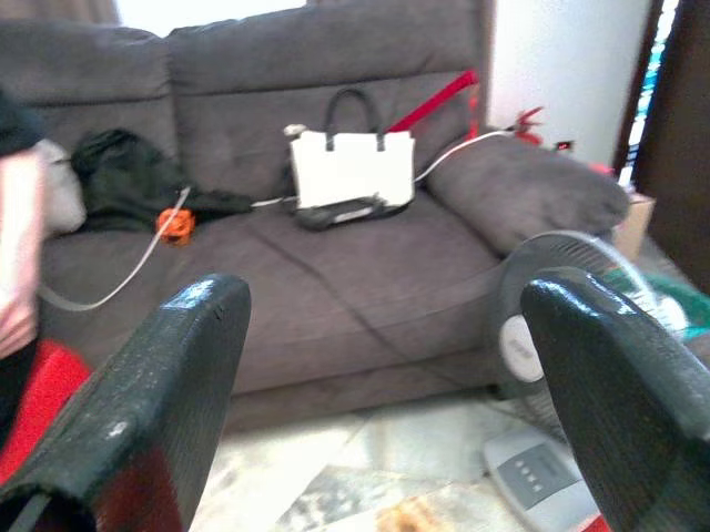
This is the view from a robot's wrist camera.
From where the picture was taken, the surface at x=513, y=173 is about 97.3 cm away.
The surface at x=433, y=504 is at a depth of 91.3 cm.
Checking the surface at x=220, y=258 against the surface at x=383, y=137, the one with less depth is the surface at x=220, y=258.
